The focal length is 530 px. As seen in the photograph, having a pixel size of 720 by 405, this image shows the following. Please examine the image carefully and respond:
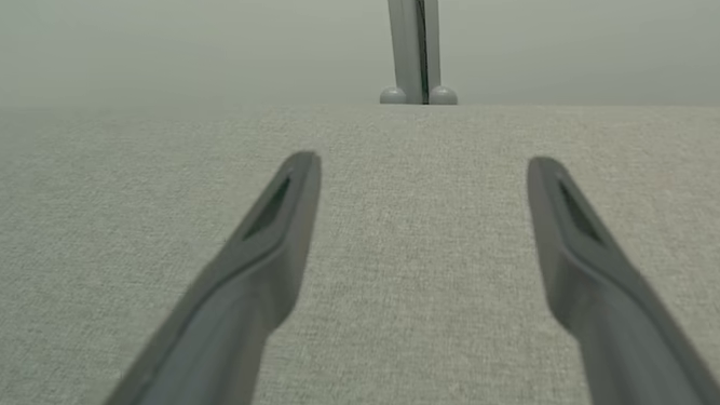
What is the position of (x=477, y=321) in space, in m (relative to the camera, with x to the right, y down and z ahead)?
(0.052, 0.052, 0.237)

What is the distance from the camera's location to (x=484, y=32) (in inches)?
25.69

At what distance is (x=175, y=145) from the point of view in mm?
416

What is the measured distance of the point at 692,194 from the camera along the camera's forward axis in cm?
28.8

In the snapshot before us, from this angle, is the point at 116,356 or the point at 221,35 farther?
the point at 221,35

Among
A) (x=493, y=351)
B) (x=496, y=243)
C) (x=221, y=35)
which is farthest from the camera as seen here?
(x=221, y=35)

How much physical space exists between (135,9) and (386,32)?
1.171 ft

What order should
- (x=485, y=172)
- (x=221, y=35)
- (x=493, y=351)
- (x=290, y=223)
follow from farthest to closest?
(x=221, y=35) → (x=485, y=172) → (x=493, y=351) → (x=290, y=223)

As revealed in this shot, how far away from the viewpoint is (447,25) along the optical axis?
2.162 ft

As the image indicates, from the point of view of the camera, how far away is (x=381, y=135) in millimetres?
393

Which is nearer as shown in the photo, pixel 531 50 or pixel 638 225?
pixel 638 225

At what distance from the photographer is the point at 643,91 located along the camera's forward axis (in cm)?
63.9

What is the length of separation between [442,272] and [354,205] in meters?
0.08

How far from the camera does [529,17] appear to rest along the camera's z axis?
623 millimetres

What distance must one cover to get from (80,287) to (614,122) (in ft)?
1.16

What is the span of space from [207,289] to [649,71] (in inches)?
27.21

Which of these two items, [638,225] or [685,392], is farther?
[638,225]

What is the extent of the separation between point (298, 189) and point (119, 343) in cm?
19.8

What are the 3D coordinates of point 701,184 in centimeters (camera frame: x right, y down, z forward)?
(20.5, -1.0, 29.6)

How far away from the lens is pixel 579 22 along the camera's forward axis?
609 millimetres

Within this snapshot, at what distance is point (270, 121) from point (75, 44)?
0.54 meters

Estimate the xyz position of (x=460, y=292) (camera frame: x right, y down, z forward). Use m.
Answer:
(0.048, 0.042, 0.252)

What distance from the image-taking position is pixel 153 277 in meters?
0.29
